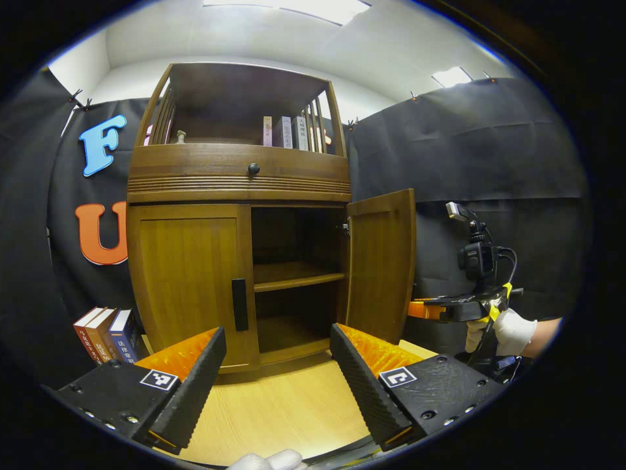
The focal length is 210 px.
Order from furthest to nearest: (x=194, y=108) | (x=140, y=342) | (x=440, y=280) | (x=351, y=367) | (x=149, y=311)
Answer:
1. (x=440, y=280)
2. (x=194, y=108)
3. (x=140, y=342)
4. (x=149, y=311)
5. (x=351, y=367)

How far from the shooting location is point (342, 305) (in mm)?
565

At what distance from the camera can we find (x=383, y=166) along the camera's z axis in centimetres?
115.2

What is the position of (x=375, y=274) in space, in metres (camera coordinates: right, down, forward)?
(0.148, 0.102, 0.463)

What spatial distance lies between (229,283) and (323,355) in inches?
19.38

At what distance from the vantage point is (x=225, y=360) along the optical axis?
1.291 ft

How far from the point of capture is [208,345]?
103mm

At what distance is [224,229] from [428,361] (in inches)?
16.08

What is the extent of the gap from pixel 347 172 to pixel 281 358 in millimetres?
626

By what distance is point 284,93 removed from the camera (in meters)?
0.595

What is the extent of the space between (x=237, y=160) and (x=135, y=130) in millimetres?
732

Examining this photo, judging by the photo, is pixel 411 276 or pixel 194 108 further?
pixel 194 108

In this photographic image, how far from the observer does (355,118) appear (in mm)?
1317

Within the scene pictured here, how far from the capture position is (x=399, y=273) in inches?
15.70

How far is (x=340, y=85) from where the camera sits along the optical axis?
4.257ft

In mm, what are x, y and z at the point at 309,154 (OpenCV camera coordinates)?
(-3, -229, 490)

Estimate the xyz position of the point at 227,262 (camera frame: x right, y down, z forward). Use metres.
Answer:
(-0.174, 0.063, 0.397)

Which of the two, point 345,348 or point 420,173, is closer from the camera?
point 345,348

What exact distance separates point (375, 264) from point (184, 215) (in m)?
0.429

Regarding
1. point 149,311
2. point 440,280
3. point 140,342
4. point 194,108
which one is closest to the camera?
point 149,311

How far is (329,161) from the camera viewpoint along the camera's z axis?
51.5 cm

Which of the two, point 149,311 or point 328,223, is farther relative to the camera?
point 328,223

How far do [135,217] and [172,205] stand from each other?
86mm
